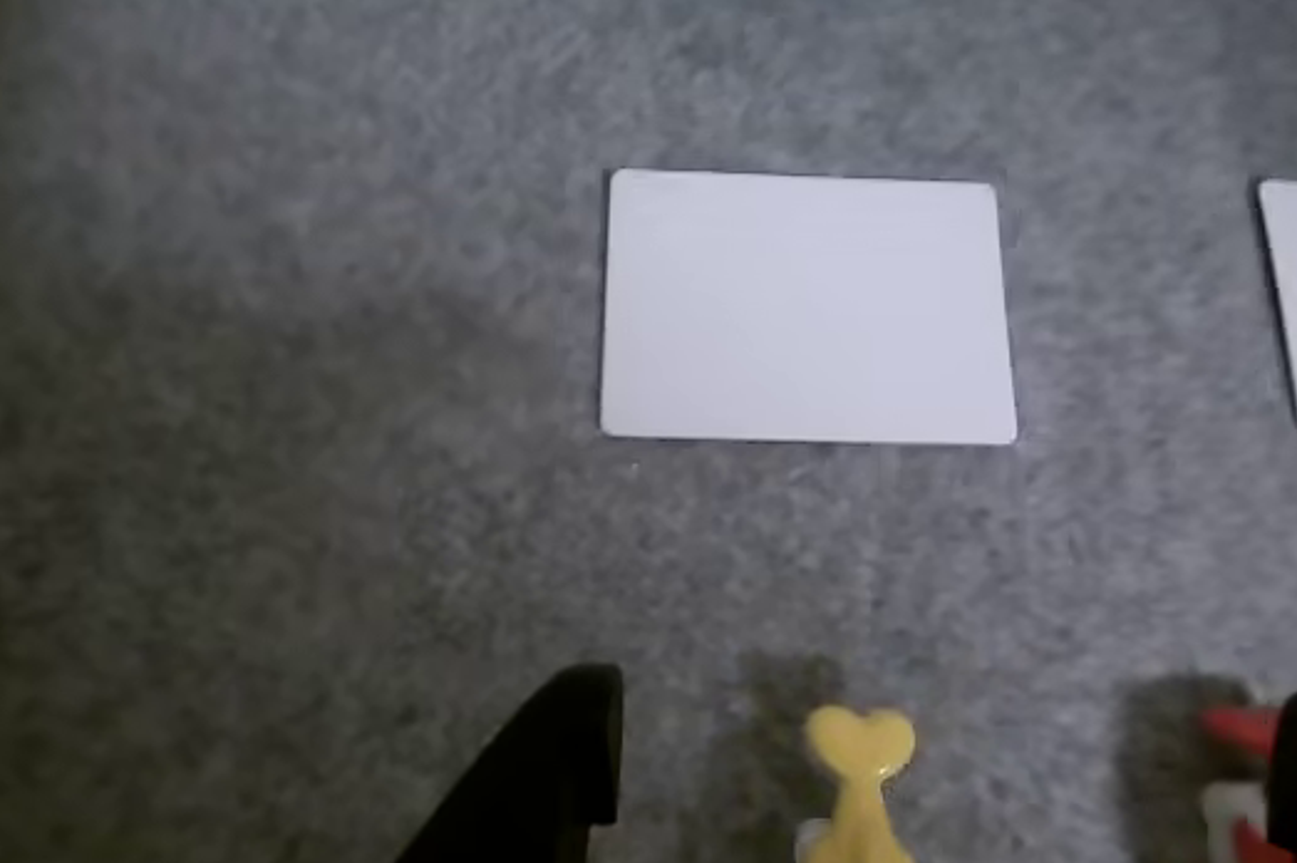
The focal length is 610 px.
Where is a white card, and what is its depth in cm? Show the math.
Location: (779, 308)
Edge pixels: (607, 302), (1004, 313)
Size in pixels = √((1004 - 607)² + (313 - 302)²) = 397 px
True size ≈ 13.1 cm
Depth = focal length × true size / size in pixels = 610 × 13.1 / 397 = 20.1 cm
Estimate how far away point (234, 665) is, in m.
0.181
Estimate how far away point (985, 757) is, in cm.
17.9
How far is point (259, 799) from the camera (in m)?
0.174
